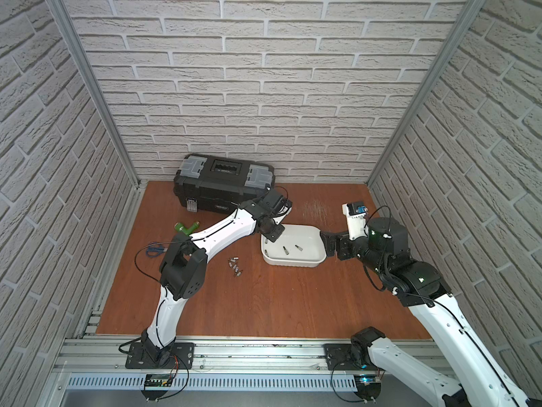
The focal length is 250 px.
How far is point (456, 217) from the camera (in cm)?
76.1
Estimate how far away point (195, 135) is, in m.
1.063
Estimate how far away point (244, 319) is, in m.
0.830
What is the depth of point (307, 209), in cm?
112.7
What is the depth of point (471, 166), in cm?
71.1
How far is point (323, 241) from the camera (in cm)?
67.6
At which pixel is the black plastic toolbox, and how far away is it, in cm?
(227, 183), 98.2 cm
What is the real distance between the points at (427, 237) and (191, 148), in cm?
99.6
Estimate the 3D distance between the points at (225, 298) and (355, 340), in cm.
42.1
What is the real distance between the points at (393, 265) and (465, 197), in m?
0.465
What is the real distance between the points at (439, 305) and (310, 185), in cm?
85.3
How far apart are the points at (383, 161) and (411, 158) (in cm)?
14.9
